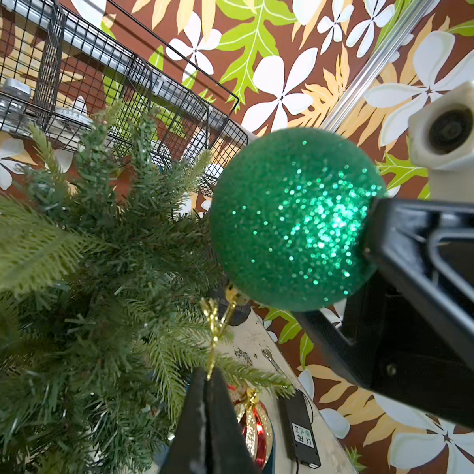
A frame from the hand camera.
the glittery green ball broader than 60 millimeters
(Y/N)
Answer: N.
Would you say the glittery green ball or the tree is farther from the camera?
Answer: The tree.
